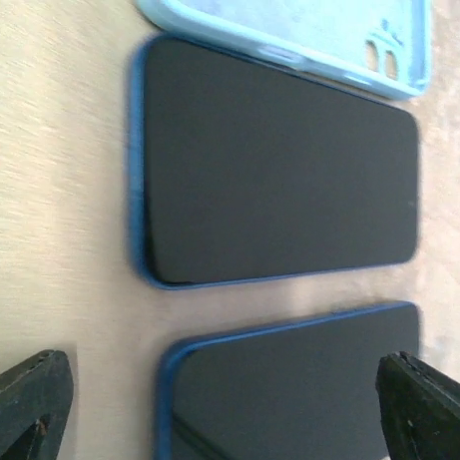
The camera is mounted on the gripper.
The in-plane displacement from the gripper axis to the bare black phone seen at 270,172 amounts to 1.5 cm to the right and 3.5 cm up.
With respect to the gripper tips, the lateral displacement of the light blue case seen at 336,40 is 4.4 cm to the right.
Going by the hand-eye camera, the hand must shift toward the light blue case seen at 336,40 up.
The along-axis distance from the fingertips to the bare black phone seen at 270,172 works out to 5.4 cm.
